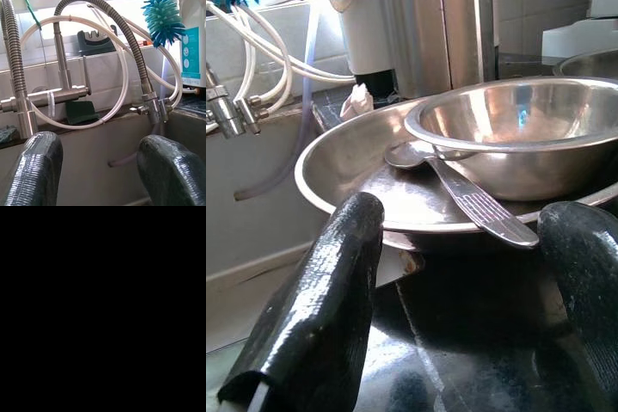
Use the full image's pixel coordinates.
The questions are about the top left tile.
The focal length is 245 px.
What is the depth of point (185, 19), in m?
0.515
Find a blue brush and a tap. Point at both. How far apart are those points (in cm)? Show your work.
Blue brush: pixel (162, 17), depth ~ 40.4 cm
Tap: pixel (15, 76), depth ~ 30.0 cm
Gap in the image plane ~ 24.8 cm
Depth gap = 40.4 - 30.0 = 10.4 cm
Straight-line distance = sqrt(gap in the image plane**2 + depth gap**2) = sqrt(24.8**2 + 10.4**2) = 26.9 cm
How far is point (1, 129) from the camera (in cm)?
49.4
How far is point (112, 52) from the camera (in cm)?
56.5
